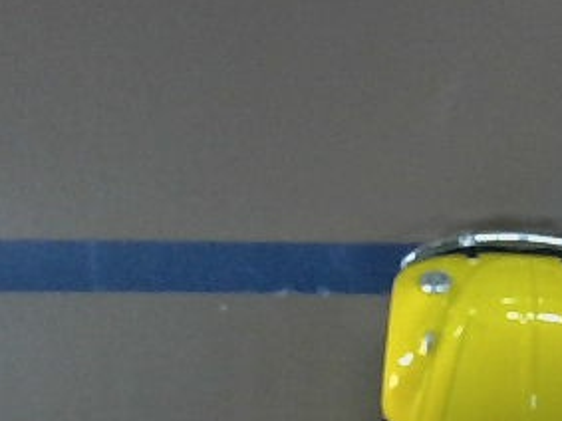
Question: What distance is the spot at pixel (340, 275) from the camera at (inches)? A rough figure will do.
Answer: About 7 in.

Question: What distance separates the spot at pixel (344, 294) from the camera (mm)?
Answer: About 170 mm.

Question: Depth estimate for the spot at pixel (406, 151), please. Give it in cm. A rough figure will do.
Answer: About 17 cm.

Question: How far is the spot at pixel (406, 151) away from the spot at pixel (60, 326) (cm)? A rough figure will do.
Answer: About 7 cm.

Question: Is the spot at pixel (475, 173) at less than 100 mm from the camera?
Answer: No.

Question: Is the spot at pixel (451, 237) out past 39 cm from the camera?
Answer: No.

